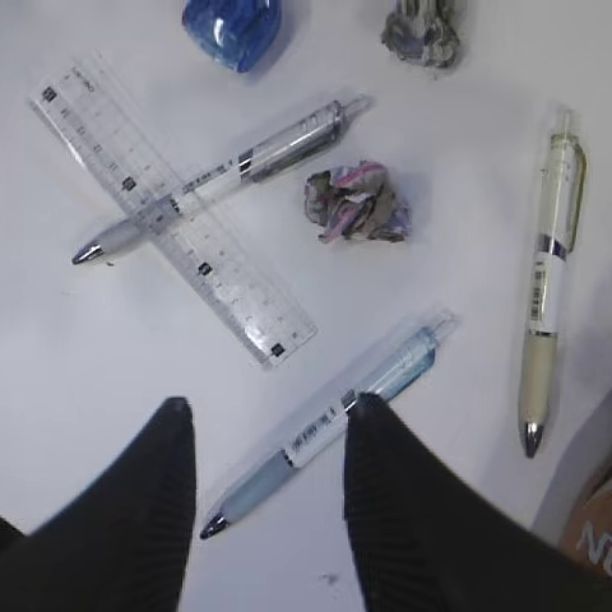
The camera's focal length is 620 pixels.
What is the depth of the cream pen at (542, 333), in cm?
26.6
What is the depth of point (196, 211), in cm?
28.4
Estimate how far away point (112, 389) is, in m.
0.297
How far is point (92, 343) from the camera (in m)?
0.297
